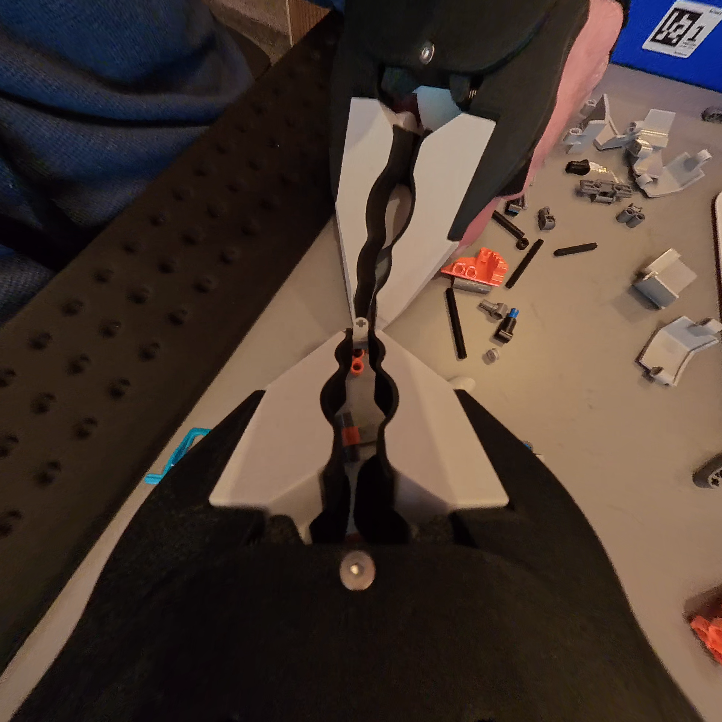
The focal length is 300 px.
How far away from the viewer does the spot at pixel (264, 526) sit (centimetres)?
6.1

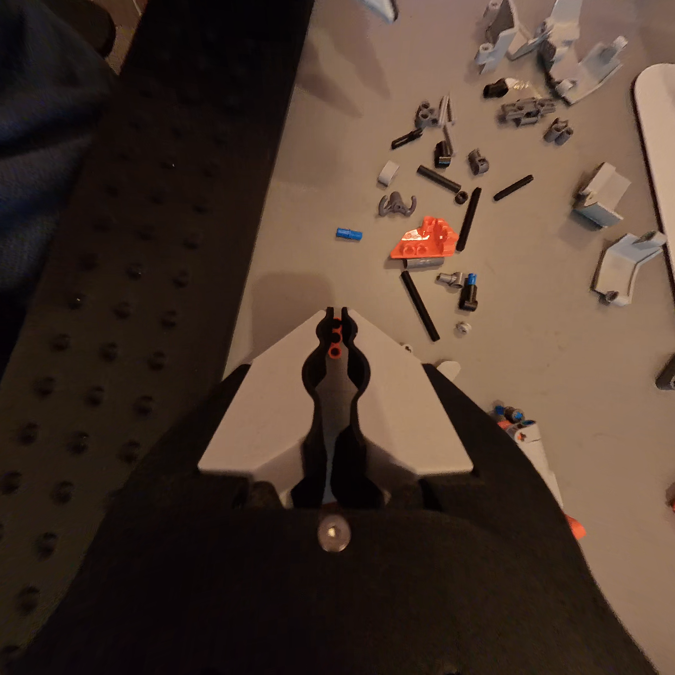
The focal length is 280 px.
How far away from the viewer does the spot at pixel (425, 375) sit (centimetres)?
9.0

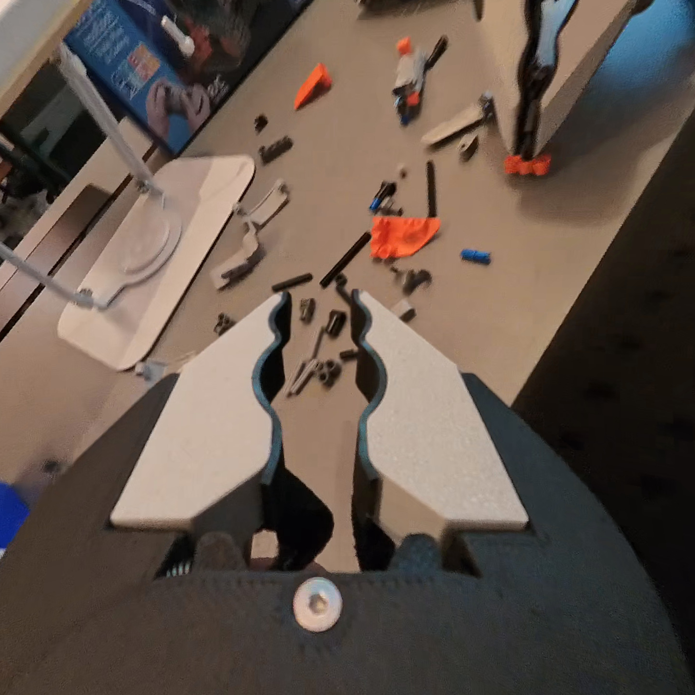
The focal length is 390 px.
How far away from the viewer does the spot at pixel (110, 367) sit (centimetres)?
31.3

